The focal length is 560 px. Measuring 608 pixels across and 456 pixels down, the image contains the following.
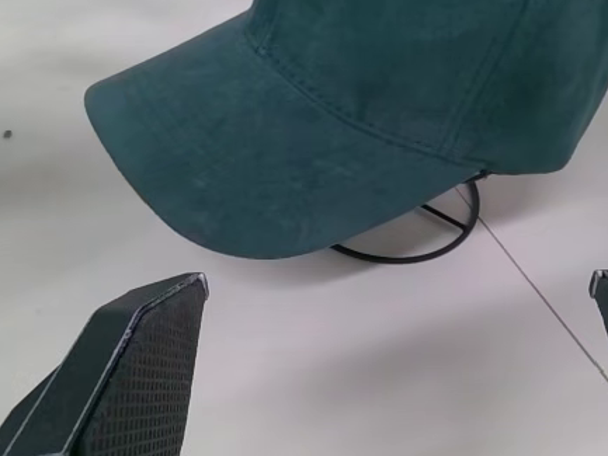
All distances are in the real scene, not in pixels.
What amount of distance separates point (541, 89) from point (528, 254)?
11.5 centimetres

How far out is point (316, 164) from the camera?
24.6 centimetres

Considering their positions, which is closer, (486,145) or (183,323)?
(183,323)

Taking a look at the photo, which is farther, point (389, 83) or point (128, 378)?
point (389, 83)

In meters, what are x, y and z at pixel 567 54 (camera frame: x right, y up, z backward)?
(0.110, 0.072, -0.230)

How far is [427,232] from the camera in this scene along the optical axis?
0.326m

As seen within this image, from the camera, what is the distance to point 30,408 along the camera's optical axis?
0.062 metres

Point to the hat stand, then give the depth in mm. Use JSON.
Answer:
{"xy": [450, 219], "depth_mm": 332}

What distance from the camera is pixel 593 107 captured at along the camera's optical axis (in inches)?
10.44

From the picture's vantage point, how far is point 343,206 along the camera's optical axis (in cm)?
24.1

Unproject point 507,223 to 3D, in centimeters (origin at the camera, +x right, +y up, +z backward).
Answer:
(12.4, 0.2, -33.5)

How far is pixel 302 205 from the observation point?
240 mm

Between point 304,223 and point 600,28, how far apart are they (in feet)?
0.489

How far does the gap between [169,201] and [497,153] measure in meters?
0.148

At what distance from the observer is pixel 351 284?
29.5 cm

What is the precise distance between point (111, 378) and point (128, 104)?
236 millimetres

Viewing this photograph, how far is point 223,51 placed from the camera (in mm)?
284
